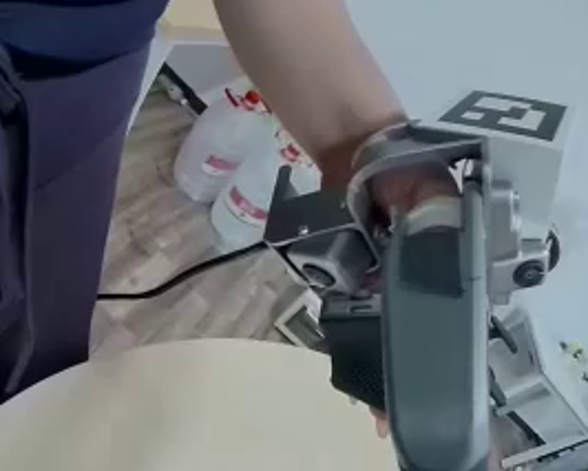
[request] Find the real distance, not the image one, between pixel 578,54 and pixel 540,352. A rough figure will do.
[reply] Straight line: 157 centimeters.
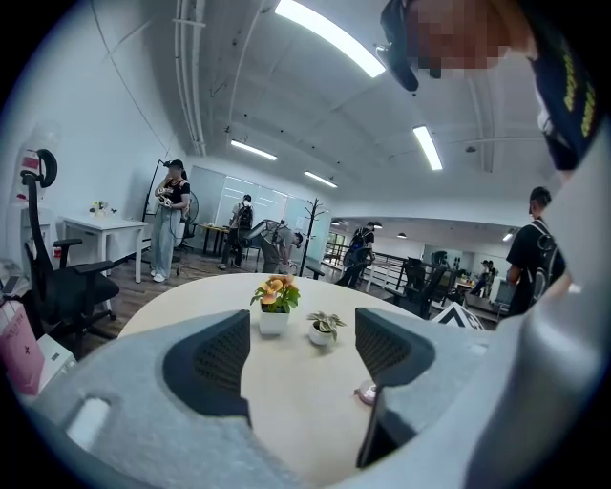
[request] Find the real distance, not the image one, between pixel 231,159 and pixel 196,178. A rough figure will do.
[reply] Straight line: 123 centimeters.
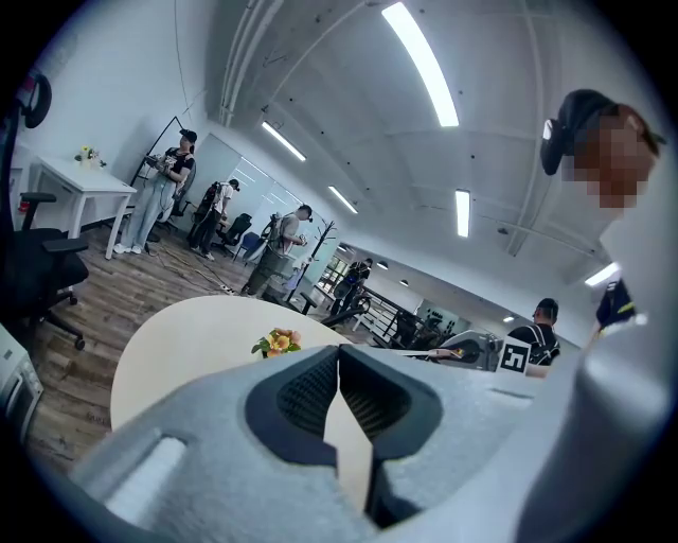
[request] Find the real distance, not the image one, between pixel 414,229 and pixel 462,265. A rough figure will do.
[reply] Straight line: 174 centimeters.
